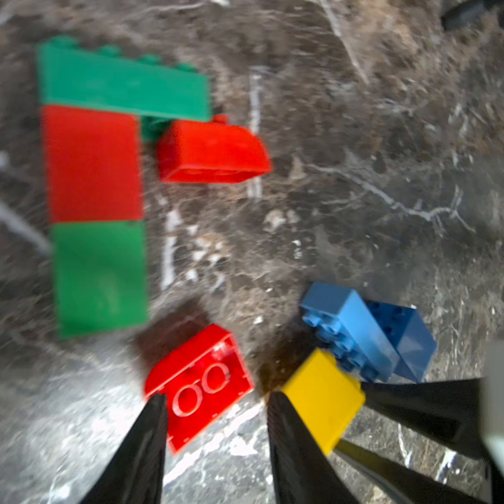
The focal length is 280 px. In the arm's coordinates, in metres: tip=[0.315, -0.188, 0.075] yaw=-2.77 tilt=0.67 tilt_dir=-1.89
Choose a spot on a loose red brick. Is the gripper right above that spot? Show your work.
Loose red brick: at (201, 389)
Where the gripper would land: (173, 362)
Gap right in the image ≈ 0.014 m
Gap up in the image ≈ -0.014 m
Image right, in the arm's axes = (cos(yaw), sin(yaw)) = (cos(-2.77), sin(-2.77)) = (-0.932, -0.363)
Image up, in the arm's axes = (-sin(yaw), cos(yaw)) = (0.363, -0.932)
Move = gap right × image right + gap up × image up = 0.014 × (-0.932, -0.363) + (-0.014) × (0.363, -0.932) = (-0.018, 0.008) m
Goal = tip + move = (0.315, -0.188) + (-0.018, 0.008) = (0.297, -0.180) m
Distance to move = √((-0.018)² + 0.008²) = 0.01970 m
Lined up (within 0.02 m)? 0.01970 < 0.02, so yes
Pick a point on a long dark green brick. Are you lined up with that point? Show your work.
Long dark green brick: at (122, 84)
Where the gripper would land: (173, 362)
Gap right in the image ≈ -0.027 m
Gap up in the image ≈ 0.108 m
Image right, in the arm's axes = (cos(yaw), sin(yaw)) = (cos(-2.77), sin(-2.77)) = (-0.932, -0.363)
Image up, in the arm's axes = (-sin(yaw), cos(yaw)) = (0.363, -0.932)
Move = gap right × image right + gap up × image up = -0.027 × (-0.932, -0.363) + 0.108 × (0.363, -0.932) = (0.064, -0.091) m
Goal = tip + move = (0.315, -0.188) + (0.064, -0.091) = (0.379, -0.279) m
Distance to move = √(0.064² + (-0.091)²) = 0.111 m
Lined up (within 0.02 m)? 0.111 ≥ 0.02, so no
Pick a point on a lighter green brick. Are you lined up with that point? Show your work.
Lighter green brick: at (101, 277)
Where the gripper would land: (173, 362)
Gap right in the image ≈ -0.033 m
Gap up in the image ≈ 0.040 m
Image right, in the arm's axes = (cos(yaw), sin(yaw)) = (cos(-2.77), sin(-2.77)) = (-0.932, -0.363)
Image up, in the arm's axes = (-sin(yaw), cos(yaw)) = (0.363, -0.932)
Move = gap right × image right + gap up × image up = -0.033 × (-0.932, -0.363) + 0.040 × (0.363, -0.932) = (0.045, -0.025) m
Goal = tip + move = (0.315, -0.188) + (0.045, -0.025) = (0.360, -0.213) m
Distance to move = √(0.045² + (-0.025)²) = 0.051 m
Lined up (within 0.02 m)? 0.051 ≥ 0.02, so no
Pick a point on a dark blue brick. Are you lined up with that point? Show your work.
Dark blue brick: at (405, 337)
Where the gripper would land: (173, 362)
Gap right in the image ≈ 0.155 m
Gap up in the image ≈ -0.005 m, after correcting for the viewing angle (in raw pixels, the point is above the landing spot)
Image right, in the arm's axes = (cos(yaw), sin(yaw)) = (cos(-2.77), sin(-2.77)) = (-0.932, -0.363)
Image up, in the arm's axes = (-sin(yaw), cos(yaw)) = (0.363, -0.932)
Move = gap right × image right + gap up × image up = 0.155 × (-0.932, -0.363) + (-0.005) × (0.363, -0.932) = (-0.146, -0.052) m
Goal = tip + move = (0.315, -0.188) + (-0.146, -0.052) = (0.169, -0.240) m
Distance to move = √((-0.146)² + (-0.052)²) = 0.155 m
Lined up (within 0.02 m)? 0.155 ≥ 0.02, so no
